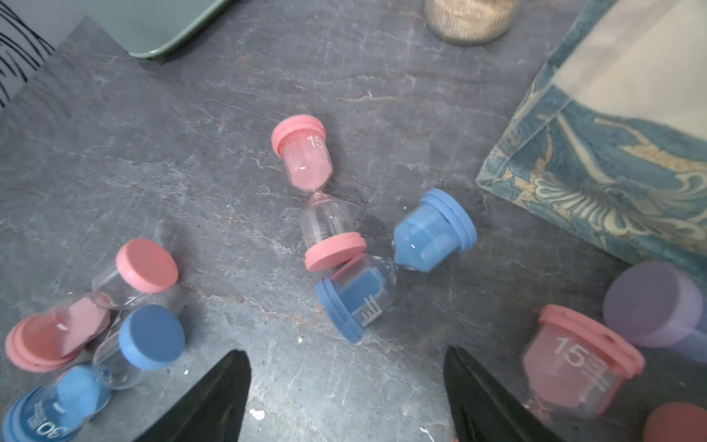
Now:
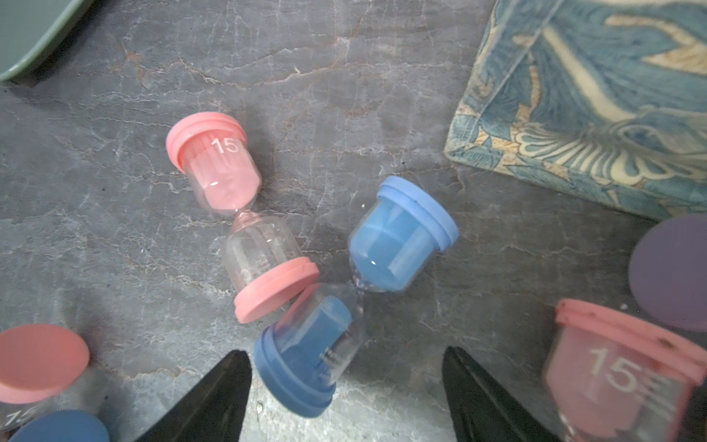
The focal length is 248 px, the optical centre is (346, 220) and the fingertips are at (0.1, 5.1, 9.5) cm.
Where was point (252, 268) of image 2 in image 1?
[322, 232]
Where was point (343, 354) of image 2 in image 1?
[380, 304]
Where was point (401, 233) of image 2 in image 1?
[433, 232]
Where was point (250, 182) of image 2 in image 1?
[325, 172]
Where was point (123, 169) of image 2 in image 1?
[223, 141]
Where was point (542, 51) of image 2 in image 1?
[555, 127]
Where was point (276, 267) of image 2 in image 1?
[338, 235]
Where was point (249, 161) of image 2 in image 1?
[327, 156]
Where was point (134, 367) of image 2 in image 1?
[210, 289]
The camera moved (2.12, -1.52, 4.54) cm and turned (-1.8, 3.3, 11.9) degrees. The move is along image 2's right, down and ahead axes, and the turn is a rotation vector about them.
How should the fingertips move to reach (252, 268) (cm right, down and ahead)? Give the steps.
Same point in image 1: (322, 232)
Lens distortion: small
Corrected for the turn = (322, 232) rotated by (1.8, -3.3, -11.9) degrees = (310, 231)
Parallax in x = 310 − 252 = 58 px
Pixels from centre = 310 − 346 = -36 px
Depth = (focal length × move right − pixels from centre × move ahead) ÷ parallax = (248 × 2.12 − (-36) × 4.54) ÷ 58 = (525.76 − (-163.44)) ÷ 58 = 689.2 ÷ 58 = 11.9 cm
Right of the camera = (x − centre x) × depth ÷ focal length = (252 − 346) × 11.9 ÷ 248 = -4.5 cm
Down from the camera = (y − centre y) × depth ÷ focal length = (268 − 220) × 11.9 ÷ 248 = 2.3 cm
From the fingertips = (right, down, depth) − fingertips = (-4.5, 2.3, 11.9) − (0.1, 5.1, 9.5) = (-4.6, -2.8, 2.4) cm
Would closing now pinch that exact spot? no
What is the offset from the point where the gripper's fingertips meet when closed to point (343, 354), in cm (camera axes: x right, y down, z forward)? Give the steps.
Same point in image 1: (380, 304)
Lens distortion: small
Corrected for the turn = (380, 304) rotated by (1.8, -3.3, -11.9) degrees = (381, 288)
Parallax in y = 288 − 354 = -66 px
Pixels from centre = 288 − 220 = 68 px
Depth = (focal length × move down − pixels from centre × move ahead) ÷ parallax = (248 × (-1.52) − 68 × 4.54) ÷ (-66) = (-376.96 − 308.72) ÷ (-66) = -685.68 ÷ (-66) = 10.4 cm
Right of the camera ≈ -0.1 cm
Down from the camera ≈ 5.2 cm
From the fingertips = (right, down, depth) − fingertips = (-0.1, 5.2, 10.4) − (0.1, 5.1, 9.5) = (-0.2, 0.1, 0.9) cm
Would closing now pinch that exact spot? maybe
